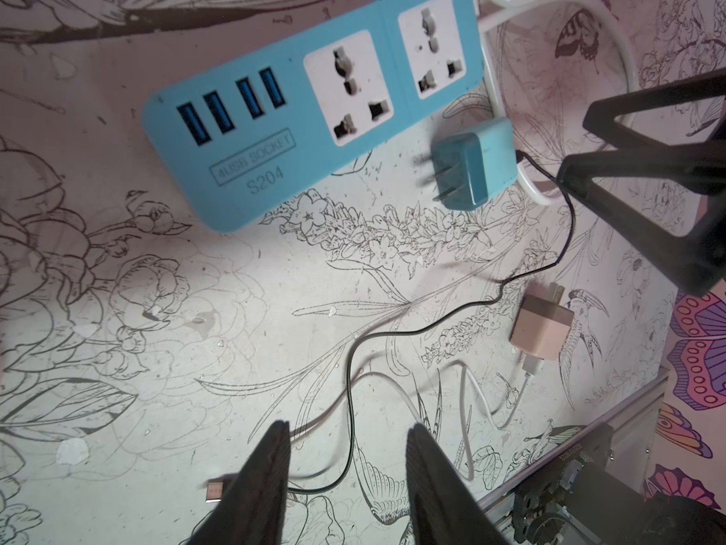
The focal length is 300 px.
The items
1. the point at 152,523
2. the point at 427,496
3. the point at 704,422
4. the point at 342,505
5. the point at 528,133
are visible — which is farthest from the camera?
the point at 704,422

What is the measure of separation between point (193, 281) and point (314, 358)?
0.256 feet

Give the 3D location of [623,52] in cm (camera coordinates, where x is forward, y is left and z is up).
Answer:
(27.6, -22.9, 18.2)

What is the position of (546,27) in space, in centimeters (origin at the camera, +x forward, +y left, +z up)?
(22.5, -13.4, 16.7)

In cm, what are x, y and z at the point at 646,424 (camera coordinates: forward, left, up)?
(52.3, -46.2, -23.3)

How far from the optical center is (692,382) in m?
0.516

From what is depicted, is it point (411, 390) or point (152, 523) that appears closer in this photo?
point (152, 523)

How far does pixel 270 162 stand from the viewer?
0.116 meters

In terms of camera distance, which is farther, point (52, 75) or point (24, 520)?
point (24, 520)

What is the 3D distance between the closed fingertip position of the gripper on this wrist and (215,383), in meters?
0.091

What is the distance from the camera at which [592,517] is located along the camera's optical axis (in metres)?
0.351

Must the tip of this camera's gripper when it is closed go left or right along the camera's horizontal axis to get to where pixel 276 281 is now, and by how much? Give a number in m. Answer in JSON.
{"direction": "left", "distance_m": 0.042}

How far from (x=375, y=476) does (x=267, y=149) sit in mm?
221

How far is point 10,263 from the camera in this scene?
0.106 m

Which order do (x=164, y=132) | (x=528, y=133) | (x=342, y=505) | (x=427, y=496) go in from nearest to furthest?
(x=427, y=496), (x=164, y=132), (x=342, y=505), (x=528, y=133)

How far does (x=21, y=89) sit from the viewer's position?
0.098 meters

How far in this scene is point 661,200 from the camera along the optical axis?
1.283ft

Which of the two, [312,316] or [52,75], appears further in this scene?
[312,316]

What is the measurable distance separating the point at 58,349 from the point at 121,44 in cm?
11.4

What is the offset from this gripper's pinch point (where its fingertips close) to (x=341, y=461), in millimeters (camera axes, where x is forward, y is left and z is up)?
(112, 11, -71)

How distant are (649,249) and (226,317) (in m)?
0.210

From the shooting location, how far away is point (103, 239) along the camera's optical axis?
11.8 centimetres

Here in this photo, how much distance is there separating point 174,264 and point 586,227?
0.356m

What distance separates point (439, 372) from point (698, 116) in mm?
463

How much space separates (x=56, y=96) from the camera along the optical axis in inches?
4.04

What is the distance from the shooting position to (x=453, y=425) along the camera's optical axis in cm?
26.5

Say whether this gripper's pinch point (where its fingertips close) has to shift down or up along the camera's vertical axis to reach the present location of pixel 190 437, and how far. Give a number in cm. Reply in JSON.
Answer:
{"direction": "down", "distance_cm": 2.9}
